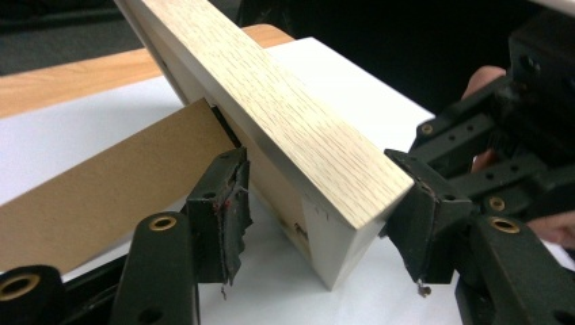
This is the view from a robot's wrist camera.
Guess how far pixel (71,72) is from the lens. (Unit: centimeters) Round it.
Answer: 37 cm
Taking pixel (355,186) as the reference, how far behind it is the brown backing board at pixel (102,197) in depth, in centimeters? Round it.
Answer: 8 cm
I want to know how far pixel (288,270) is from the camera. (Unit: centimeters) Round it.
Answer: 24 cm
What's the distance from my viewpoint to pixel (494,176), in centimeters? Round it.
Answer: 13 cm
Of pixel (91,263) and pixel (128,77), which lies nearer to the camera?
Answer: pixel (91,263)
How far are pixel (71,72) and the brown backing board at pixel (102,197) from each other, in centimeters? Round it.
Answer: 29 cm
